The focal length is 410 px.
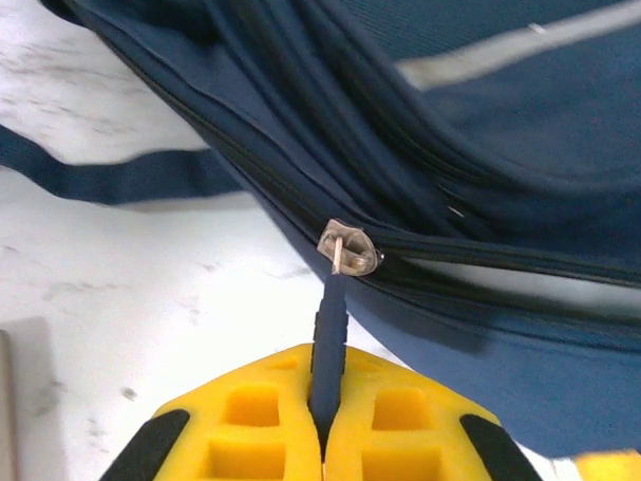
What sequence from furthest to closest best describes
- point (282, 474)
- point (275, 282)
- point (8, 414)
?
point (275, 282), point (8, 414), point (282, 474)

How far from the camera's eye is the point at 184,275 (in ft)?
0.563

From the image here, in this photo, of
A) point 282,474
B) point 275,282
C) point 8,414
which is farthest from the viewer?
point 275,282

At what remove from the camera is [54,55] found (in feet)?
0.583

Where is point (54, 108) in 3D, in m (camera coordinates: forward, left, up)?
(0.172, 0.112, 0.056)

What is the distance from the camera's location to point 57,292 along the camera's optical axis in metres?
0.155

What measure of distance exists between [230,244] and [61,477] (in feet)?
0.336

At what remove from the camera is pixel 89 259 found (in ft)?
0.530

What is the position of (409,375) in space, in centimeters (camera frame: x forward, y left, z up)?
(7.7, -1.7, -2.5)

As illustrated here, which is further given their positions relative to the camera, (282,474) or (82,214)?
(82,214)

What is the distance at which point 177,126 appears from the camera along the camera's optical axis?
7.38 inches

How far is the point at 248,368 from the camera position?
0.262 feet

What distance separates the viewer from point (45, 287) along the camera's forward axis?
15.4 cm

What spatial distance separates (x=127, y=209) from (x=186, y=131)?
0.045 meters

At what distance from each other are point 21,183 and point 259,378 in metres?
0.145

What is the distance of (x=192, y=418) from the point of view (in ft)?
0.205

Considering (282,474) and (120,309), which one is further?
(120,309)

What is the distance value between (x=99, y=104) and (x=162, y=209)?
0.055m

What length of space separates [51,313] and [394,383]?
13.8 centimetres

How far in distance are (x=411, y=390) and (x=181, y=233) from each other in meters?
0.132

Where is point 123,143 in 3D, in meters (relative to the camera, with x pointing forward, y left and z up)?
(0.178, 0.085, 0.042)

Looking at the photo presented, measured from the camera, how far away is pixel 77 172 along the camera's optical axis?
0.544 ft
